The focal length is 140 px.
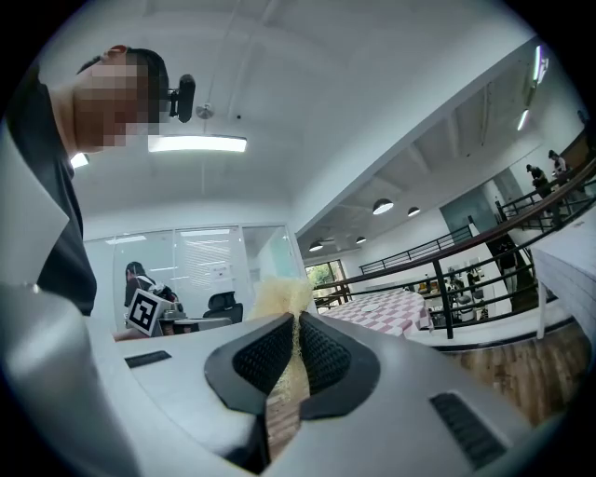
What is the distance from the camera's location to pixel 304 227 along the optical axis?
2.543m

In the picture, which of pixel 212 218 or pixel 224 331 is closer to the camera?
pixel 224 331

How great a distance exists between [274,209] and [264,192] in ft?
1.505

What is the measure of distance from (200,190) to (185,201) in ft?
1.175

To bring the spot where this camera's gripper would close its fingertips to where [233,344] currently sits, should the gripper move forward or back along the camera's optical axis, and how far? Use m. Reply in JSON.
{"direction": "back", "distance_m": 0.051}

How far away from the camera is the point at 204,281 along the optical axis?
1.754 metres

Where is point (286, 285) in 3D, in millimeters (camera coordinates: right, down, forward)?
(-11, 43, 125)

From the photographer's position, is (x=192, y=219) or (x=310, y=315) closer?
(x=310, y=315)

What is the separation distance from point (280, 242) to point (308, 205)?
3.332 feet

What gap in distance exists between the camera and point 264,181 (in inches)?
114.12

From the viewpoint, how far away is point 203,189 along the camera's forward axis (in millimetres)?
2260

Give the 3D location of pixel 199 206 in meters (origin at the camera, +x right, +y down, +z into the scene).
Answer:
(-1.733, -0.583, 2.136)

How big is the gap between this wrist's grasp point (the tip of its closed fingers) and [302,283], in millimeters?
23

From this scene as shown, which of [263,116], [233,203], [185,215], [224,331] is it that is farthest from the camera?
[233,203]

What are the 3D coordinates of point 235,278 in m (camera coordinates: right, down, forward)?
(-0.963, 0.595, 1.995)

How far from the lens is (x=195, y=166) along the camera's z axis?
196.9 cm

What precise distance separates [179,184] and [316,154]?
252.3 cm

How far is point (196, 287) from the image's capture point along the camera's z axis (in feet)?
5.490

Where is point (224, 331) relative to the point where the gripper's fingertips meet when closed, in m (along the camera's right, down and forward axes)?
(-0.036, 0.001, -0.038)

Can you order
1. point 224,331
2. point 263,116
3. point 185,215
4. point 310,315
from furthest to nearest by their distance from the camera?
1. point 185,215
2. point 263,116
3. point 310,315
4. point 224,331

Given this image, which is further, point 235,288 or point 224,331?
point 235,288

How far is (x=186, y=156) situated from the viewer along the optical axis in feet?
5.775

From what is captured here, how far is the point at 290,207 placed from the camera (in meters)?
2.812

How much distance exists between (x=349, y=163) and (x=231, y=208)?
6.861ft

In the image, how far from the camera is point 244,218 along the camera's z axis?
96.72 inches

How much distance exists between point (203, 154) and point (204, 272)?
75.75 inches

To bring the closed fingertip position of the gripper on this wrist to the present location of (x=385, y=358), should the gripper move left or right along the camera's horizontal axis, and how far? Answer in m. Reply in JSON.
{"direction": "right", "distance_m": 0.044}
